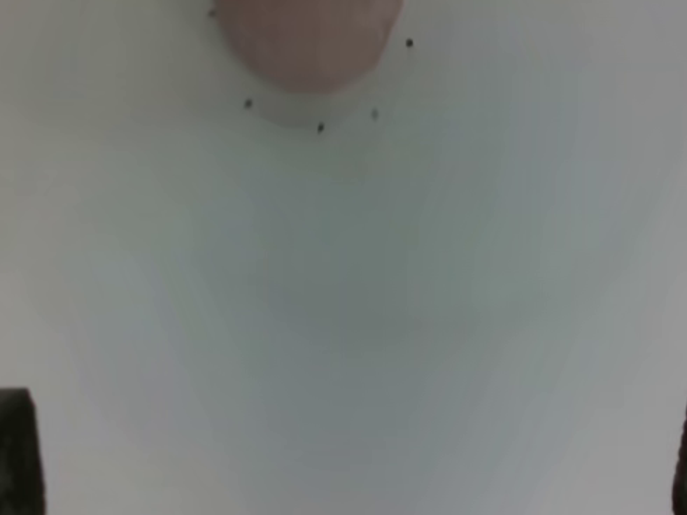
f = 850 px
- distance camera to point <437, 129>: 35.0 centimetres.
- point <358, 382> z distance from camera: 33.4 centimetres.
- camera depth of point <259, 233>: 34.3 centimetres.
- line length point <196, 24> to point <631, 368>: 22.5 centimetres.
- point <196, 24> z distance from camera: 35.9 centimetres.
